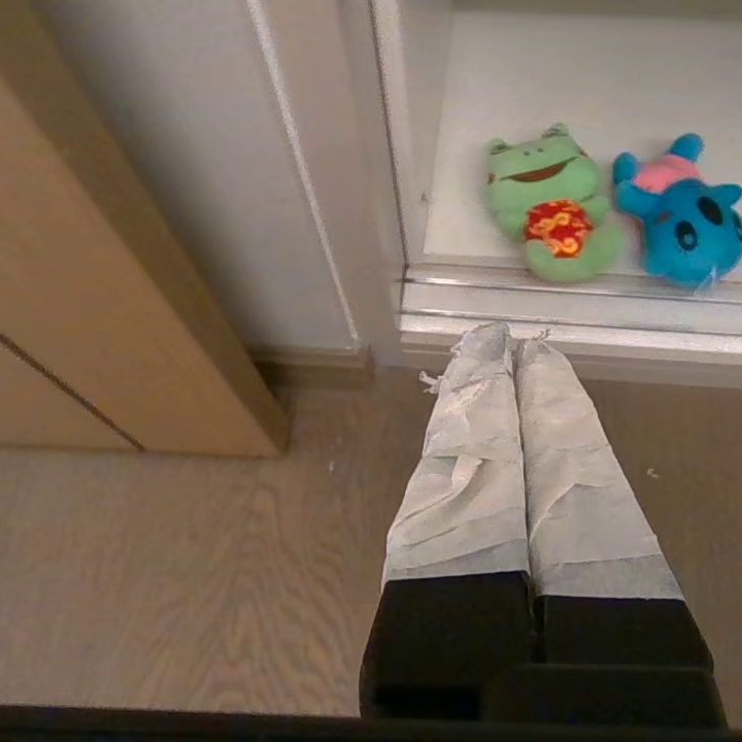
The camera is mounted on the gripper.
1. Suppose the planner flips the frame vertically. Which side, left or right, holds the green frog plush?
Right.
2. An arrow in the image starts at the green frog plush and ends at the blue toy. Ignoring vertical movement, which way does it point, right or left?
Right.
